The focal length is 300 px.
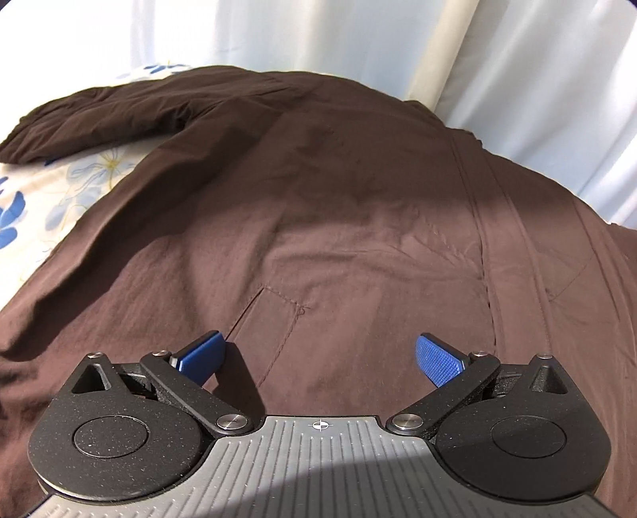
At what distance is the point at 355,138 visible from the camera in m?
0.271

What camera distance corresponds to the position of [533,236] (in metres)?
0.249

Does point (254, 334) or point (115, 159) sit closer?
point (254, 334)

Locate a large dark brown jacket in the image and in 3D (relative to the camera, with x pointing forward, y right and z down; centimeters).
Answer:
(338, 223), at (19.9, 1.3, -2.7)

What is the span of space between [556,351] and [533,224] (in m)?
0.162

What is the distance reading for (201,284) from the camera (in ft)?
0.499

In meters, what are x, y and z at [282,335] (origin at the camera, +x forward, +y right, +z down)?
(0.143, -0.018, 0.036)

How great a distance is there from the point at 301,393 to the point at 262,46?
0.546m

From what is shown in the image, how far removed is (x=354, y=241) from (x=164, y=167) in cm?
13.9

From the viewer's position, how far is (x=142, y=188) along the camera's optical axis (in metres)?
0.163

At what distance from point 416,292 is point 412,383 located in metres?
0.058

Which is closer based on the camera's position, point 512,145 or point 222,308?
point 222,308

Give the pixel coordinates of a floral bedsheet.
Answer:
(47,199)

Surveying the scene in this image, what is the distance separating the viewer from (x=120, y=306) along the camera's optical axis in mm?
133

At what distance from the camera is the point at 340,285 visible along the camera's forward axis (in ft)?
0.552

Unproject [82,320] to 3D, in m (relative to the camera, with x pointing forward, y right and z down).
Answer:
(0.122, -0.130, 0.031)

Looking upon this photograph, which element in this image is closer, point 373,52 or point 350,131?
point 350,131

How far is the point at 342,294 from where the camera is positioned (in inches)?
6.49

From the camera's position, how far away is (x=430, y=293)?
0.177m
